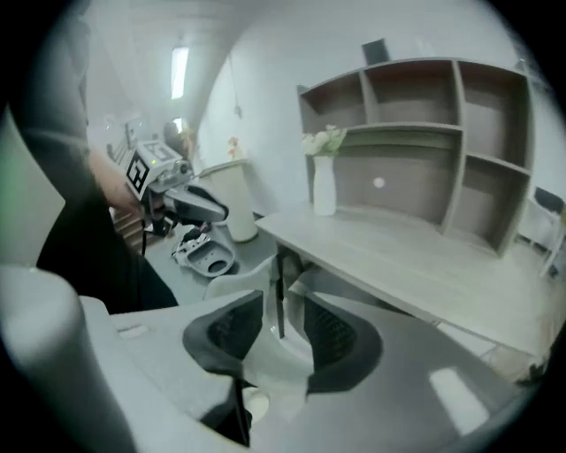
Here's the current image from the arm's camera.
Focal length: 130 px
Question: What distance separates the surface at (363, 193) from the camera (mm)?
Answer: 618 mm

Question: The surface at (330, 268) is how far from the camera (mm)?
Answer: 325 mm

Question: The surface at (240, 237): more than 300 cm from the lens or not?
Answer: no

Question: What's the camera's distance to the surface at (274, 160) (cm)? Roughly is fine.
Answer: 113 cm

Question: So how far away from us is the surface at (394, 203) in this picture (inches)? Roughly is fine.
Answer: 20 in

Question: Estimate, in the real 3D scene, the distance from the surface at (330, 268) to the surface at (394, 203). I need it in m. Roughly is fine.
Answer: 0.49 m

